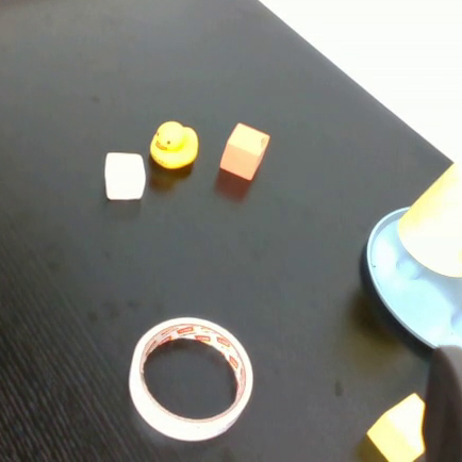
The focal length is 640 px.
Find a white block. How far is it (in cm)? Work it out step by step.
Position in the image: (124, 175)
Opposite edges: (104, 176), (146, 176)
Apparent size = 146 - 104 = 42 px
Real size ≈ 3.8 cm
Depth = focal length · real size / apparent size = 640 · 3.8 / 42 = 57.9 cm
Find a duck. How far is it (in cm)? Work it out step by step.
Position in the image: (172, 145)
Opposite edges: (150, 145), (198, 145)
Apparent size = 198 - 150 = 48 px
Real size ≈ 4.7 cm
Depth = focal length · real size / apparent size = 640 · 4.7 / 48 = 62.7 cm
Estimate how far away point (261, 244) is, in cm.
57.9
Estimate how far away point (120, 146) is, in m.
0.621
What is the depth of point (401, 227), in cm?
55.2
